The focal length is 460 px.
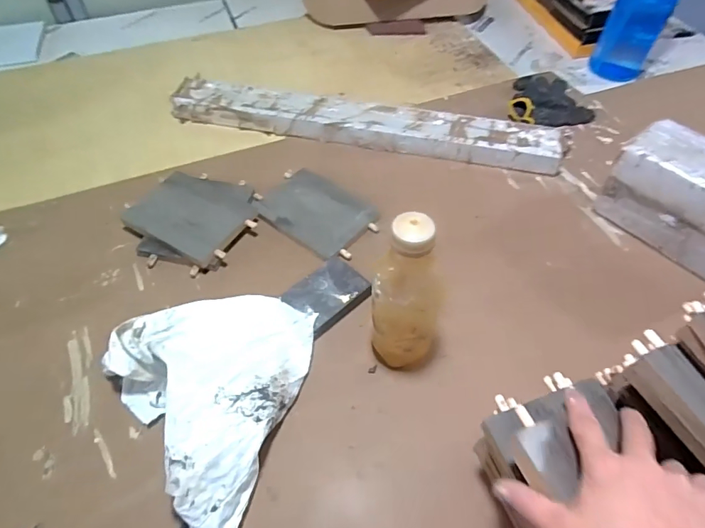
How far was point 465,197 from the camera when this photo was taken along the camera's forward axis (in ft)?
2.372

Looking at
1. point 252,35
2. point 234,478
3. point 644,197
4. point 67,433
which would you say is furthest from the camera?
point 252,35

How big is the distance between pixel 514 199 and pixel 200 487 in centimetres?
58.1

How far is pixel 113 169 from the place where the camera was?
820mm

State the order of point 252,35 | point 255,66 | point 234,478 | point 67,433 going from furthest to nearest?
point 252,35
point 255,66
point 67,433
point 234,478

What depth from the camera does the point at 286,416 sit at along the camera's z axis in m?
0.504

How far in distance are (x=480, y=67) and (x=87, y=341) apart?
0.883 m

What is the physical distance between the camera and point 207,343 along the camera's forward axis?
477 millimetres

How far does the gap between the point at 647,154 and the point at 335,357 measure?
1.584 feet

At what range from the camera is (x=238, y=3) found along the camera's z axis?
1137mm

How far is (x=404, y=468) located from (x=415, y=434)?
0.038 m

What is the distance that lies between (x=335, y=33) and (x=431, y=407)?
85.8 cm

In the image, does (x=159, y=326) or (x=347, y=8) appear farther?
(x=347, y=8)

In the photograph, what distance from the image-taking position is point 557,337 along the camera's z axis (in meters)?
0.595

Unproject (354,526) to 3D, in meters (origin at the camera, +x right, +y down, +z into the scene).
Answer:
(0.002, 0.262, 0.462)

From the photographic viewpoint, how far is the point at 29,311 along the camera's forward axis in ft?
1.945

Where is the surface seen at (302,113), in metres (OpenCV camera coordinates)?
(-0.085, -0.256, 0.789)

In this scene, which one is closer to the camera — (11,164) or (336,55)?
(11,164)

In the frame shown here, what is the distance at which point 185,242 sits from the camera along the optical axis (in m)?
0.620

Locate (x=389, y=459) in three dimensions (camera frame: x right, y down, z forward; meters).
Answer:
(0.039, 0.209, 0.495)

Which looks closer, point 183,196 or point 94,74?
point 183,196

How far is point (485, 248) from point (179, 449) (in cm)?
47.6

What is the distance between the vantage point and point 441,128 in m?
0.765
